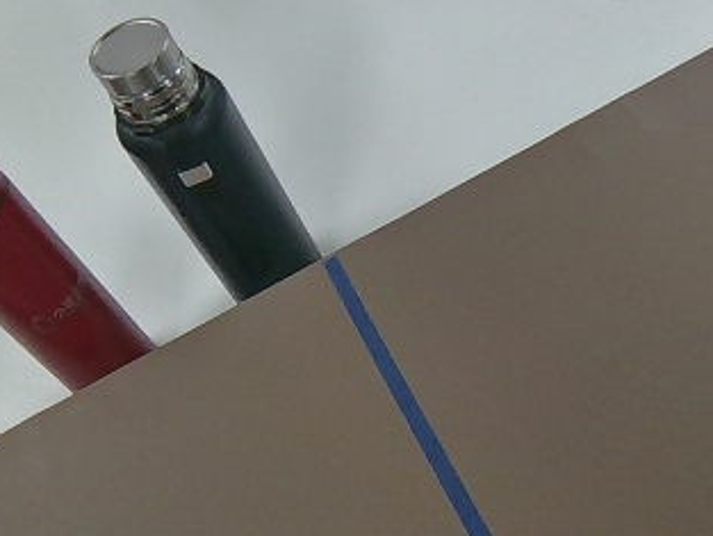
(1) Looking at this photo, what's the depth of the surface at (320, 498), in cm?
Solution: Roughly 56.3 cm from the viewpoint.
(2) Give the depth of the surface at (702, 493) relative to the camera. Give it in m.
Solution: Approximately 0.495 m.
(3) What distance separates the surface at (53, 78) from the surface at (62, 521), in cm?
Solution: Approximately 54.4 cm.
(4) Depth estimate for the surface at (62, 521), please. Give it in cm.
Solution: 60.7 cm, roughly.
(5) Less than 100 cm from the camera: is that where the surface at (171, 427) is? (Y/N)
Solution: Y
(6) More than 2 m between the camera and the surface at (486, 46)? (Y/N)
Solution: N
